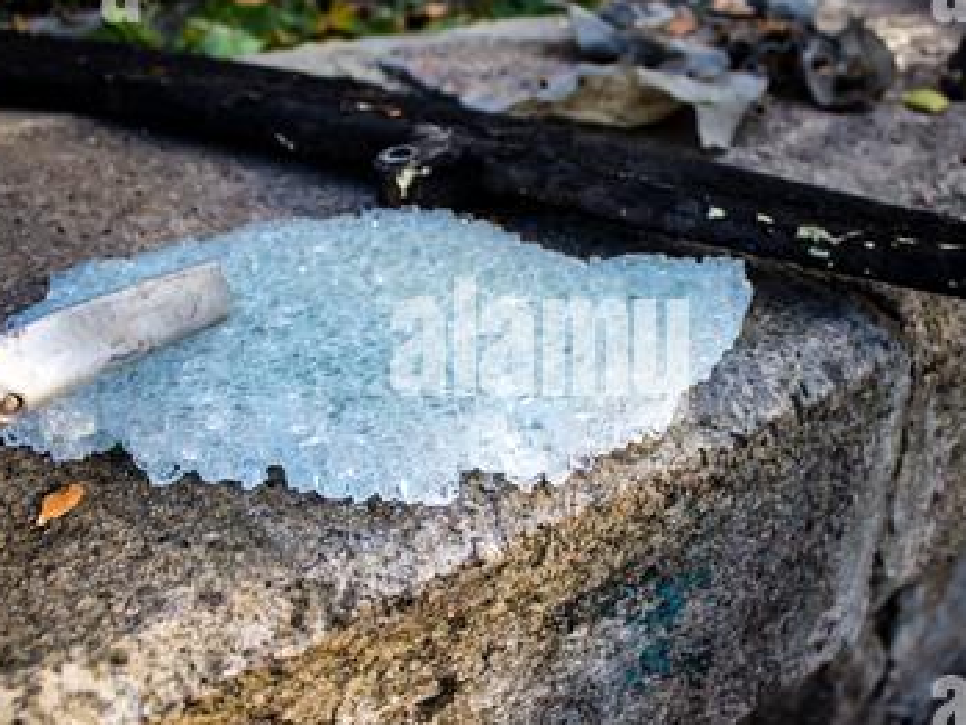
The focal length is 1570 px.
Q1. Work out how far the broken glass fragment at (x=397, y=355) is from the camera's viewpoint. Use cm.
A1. Roughly 65.7 cm.

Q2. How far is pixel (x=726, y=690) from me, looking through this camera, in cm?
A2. Maybe 69.4 cm.

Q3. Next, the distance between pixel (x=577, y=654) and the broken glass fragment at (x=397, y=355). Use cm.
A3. 14.4 cm or so.

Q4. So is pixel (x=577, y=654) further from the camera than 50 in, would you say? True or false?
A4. False.

